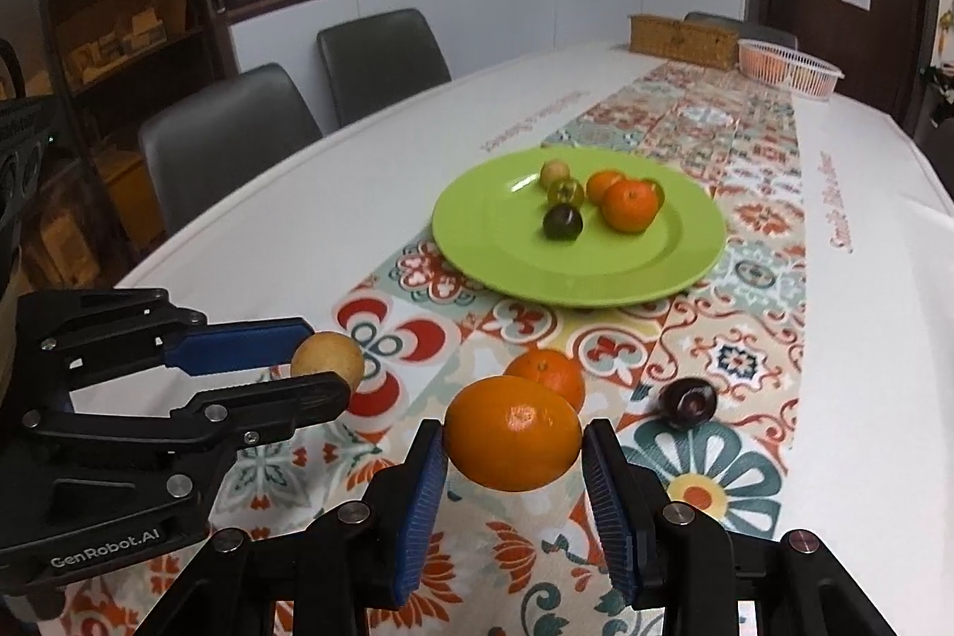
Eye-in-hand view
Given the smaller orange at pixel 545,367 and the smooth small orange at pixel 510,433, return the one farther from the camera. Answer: smaller orange
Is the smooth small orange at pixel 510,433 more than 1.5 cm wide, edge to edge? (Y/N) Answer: Y.
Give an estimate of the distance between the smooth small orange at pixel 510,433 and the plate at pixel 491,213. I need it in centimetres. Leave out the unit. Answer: 26.0
